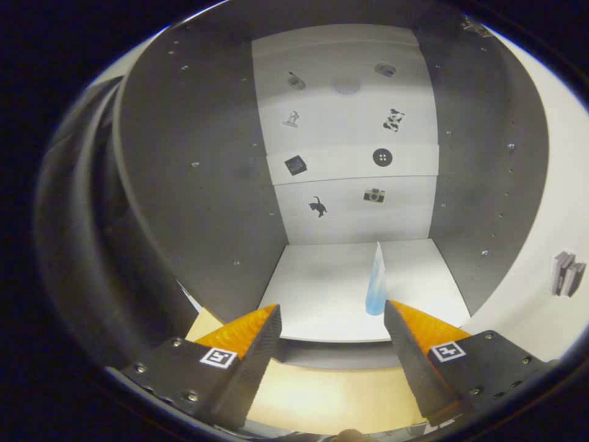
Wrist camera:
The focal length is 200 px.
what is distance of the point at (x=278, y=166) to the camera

39.6 centimeters

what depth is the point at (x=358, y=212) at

40.6 centimeters

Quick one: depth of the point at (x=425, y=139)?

29.4 centimeters

